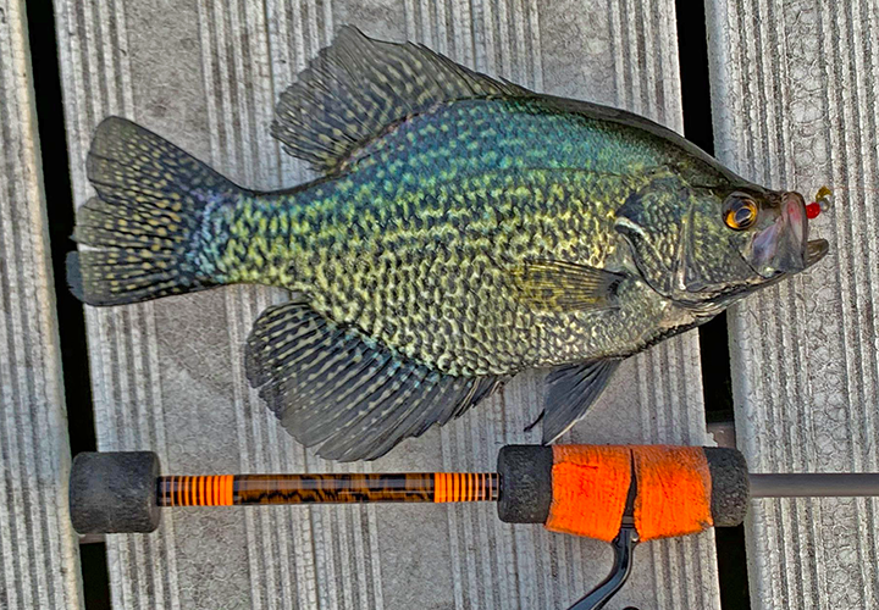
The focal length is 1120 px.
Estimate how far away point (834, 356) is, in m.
0.486
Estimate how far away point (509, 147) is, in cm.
42.5
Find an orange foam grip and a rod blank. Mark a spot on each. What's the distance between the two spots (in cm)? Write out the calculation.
Orange foam grip: at (611, 484), depth ≈ 42.6 cm
Rod blank: at (327, 487), depth ≈ 42.7 cm
Difference in the image plane ≈ 10.8 cm
Depth difference = 42.7 − 42.6 = 0.1 cm
Straight-line distance = √(difference in the image plane² + depth difference²) = √(10.8² + 0.1²) = 10.8 cm
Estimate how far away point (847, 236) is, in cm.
48.6
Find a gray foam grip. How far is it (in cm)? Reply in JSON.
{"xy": [114, 492], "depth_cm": 41.7}
